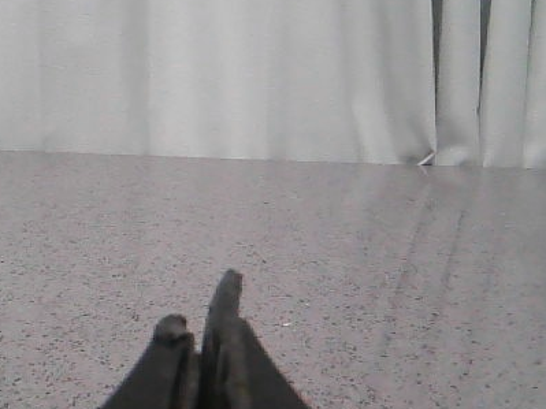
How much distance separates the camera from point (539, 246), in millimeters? 557 mm
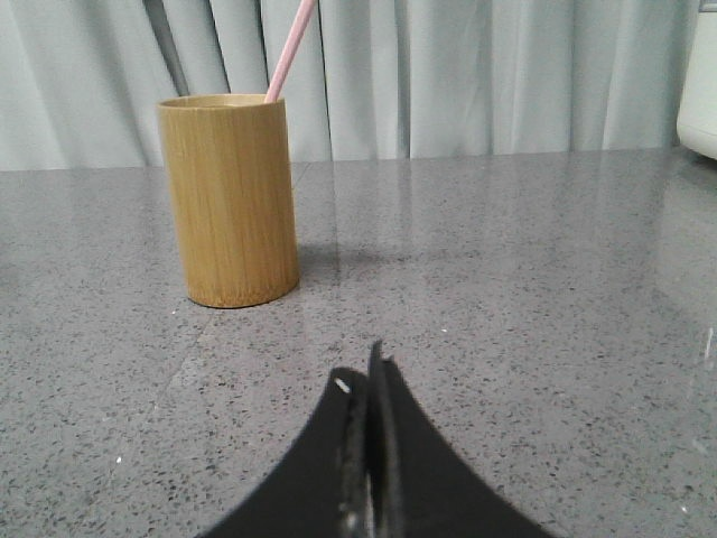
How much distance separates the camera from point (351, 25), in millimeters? 699 mm
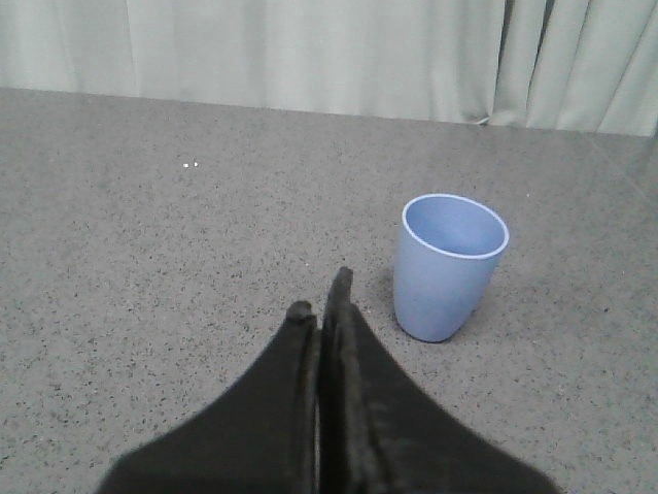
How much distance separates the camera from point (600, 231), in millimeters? 574 mm
